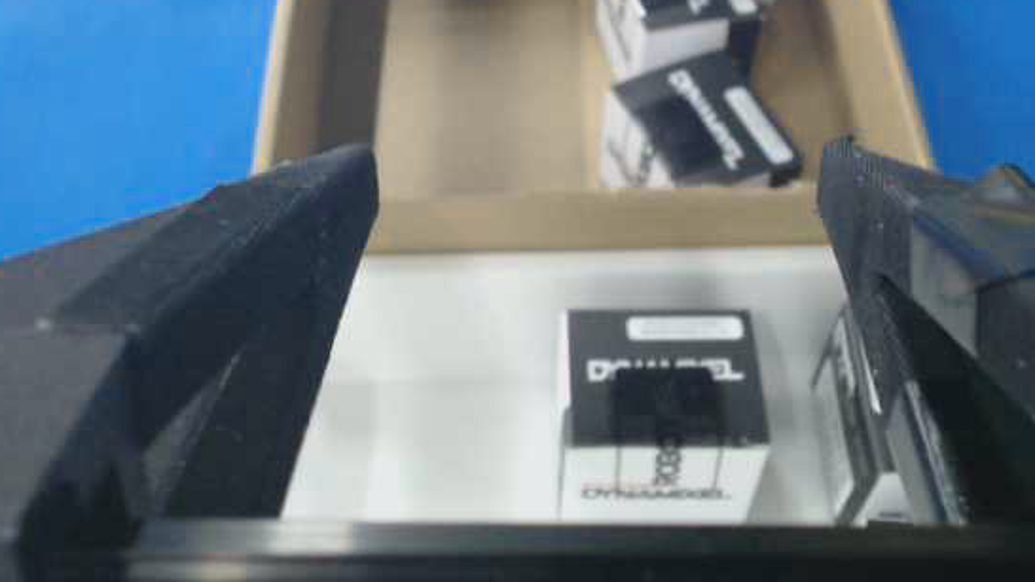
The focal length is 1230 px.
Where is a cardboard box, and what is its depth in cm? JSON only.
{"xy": [435, 36], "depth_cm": 52.3}
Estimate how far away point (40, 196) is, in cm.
46.4
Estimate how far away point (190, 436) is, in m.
0.122
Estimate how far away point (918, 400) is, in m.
0.126
